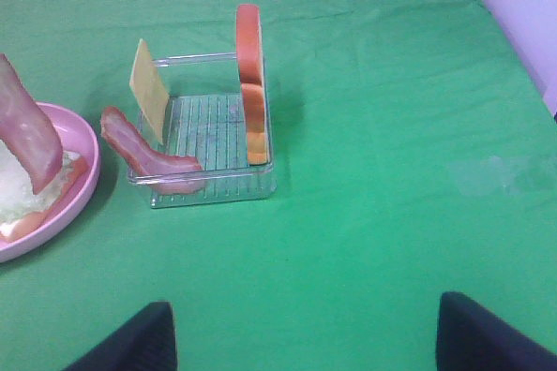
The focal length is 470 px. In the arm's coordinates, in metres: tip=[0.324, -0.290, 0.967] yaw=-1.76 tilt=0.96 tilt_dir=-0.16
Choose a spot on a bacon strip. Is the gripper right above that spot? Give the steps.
Bacon strip: pixel (28, 133)
Going straight down, the gripper lands: below the picture
Gap right in the picture ≈ -0.220 m
Gap up in the picture ≈ 0.226 m
Picture right, in the arm's axes = (cos(yaw), sin(yaw)) = (cos(-1.76), sin(-1.76)) = (-0.188, -0.982)
Picture up, in the arm's axes = (-sin(yaw), cos(yaw)) = (0.982, -0.188)
Move = gap right × picture right + gap up × picture up = -0.220 × (-0.188, -0.982) + 0.226 × (0.982, -0.188) = (0.263, 0.174) m
Target = tip + move = (0.324, -0.290) + (0.263, 0.174) = (0.587, -0.116) m
Length of the move = √(0.263² + 0.174²) = 0.315 m
Lined up (within 0.02 m)? 0.315 ≥ 0.02, so no
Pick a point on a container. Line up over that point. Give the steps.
Container: pixel (204, 126)
Going straight down, the gripper lands: below the picture
Gap right in the picture ≈ -0.109 m
Gap up in the picture ≈ 0.334 m
Picture right, in the arm's axes = (cos(yaw), sin(yaw)) = (cos(-1.76), sin(-1.76)) = (-0.188, -0.982)
Picture up, in the arm's axes = (-sin(yaw), cos(yaw)) = (0.982, -0.188)
Move = gap right × picture right + gap up × picture up = -0.109 × (-0.188, -0.982) + 0.334 × (0.982, -0.188) = (0.348, 0.044) m
Target = tip + move = (0.324, -0.290) + (0.348, 0.044) = (0.672, -0.246) m
Length of the move = √(0.348² + 0.044²) = 0.351 m
Lined up to begin with (within 0.02 m)? 0.351 ≥ 0.02, so no
